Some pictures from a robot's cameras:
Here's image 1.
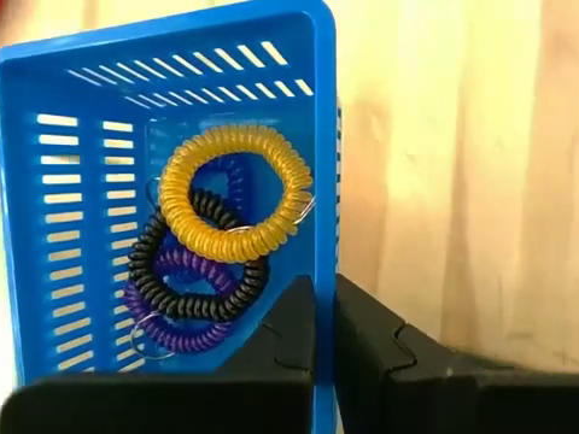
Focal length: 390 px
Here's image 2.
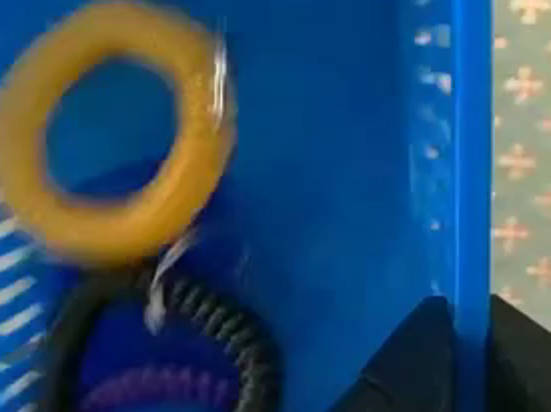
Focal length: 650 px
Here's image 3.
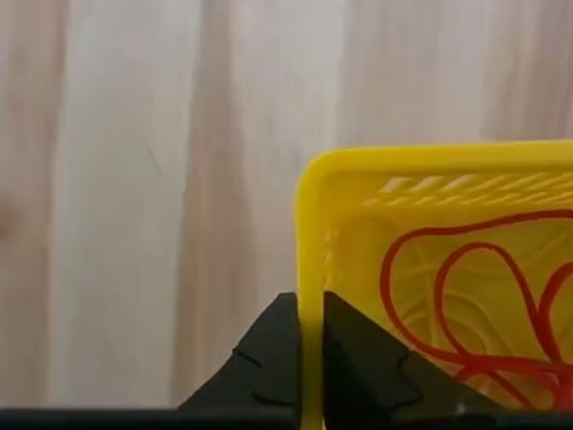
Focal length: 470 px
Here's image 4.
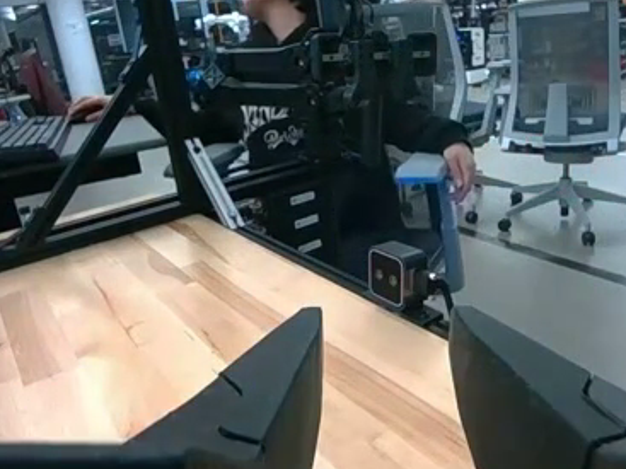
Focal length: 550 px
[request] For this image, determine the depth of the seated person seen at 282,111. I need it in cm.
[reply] 99.4 centimetres.
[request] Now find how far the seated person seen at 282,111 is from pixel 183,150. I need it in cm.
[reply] 26.2 centimetres.
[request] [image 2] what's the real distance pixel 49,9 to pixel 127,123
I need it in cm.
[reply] 3.2 centimetres.
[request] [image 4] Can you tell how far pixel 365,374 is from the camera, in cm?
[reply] 39.4 centimetres.
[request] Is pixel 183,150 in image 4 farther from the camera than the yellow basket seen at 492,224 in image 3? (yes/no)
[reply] Yes.
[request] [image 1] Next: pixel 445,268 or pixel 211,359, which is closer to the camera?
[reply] Pixel 211,359.
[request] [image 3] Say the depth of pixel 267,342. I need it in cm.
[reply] 7.7 centimetres.
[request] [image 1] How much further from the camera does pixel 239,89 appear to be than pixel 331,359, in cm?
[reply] 4.7 centimetres.
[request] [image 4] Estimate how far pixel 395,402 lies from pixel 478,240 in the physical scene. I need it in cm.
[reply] 258.4 centimetres.
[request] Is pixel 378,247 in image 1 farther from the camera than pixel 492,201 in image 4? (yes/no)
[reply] No.
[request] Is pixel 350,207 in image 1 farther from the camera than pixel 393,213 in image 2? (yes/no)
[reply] Yes.
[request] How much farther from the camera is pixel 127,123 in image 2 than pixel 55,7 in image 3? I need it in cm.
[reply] 2.7 centimetres.
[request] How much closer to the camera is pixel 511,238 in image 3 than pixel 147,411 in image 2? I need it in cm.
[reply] 2.9 centimetres.
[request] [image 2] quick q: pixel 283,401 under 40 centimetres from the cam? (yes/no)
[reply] Yes.
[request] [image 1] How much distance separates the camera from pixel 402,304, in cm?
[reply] 27.9 centimetres.
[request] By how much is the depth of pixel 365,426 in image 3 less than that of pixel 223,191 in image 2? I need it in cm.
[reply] 10.2 centimetres.
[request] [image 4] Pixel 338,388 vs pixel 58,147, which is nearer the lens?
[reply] Pixel 338,388.
